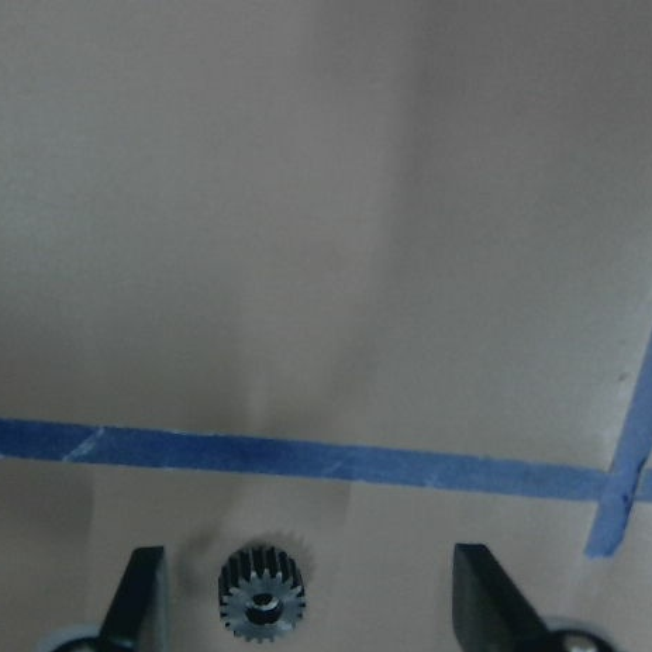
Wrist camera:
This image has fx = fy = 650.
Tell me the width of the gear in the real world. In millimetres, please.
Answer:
21 mm, roughly.
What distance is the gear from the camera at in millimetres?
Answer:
It's 160 mm away.
